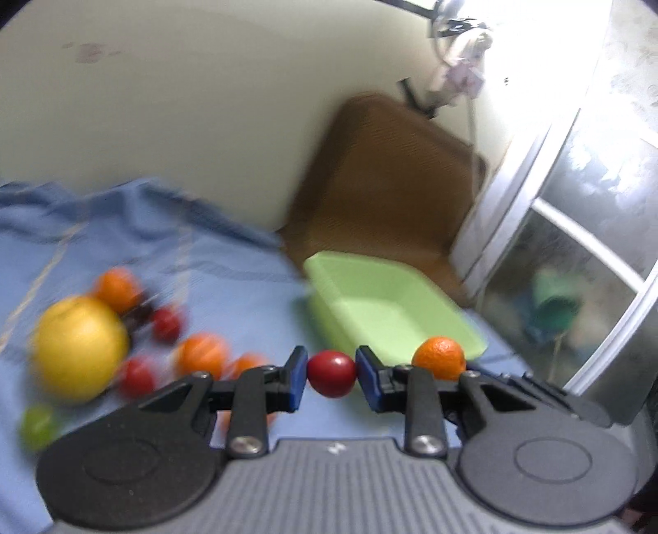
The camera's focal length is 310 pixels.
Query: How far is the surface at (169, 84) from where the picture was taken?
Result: 27.7 cm.
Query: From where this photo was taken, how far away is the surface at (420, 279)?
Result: 41.2 cm.
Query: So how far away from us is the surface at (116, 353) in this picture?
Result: 15.3 cm.
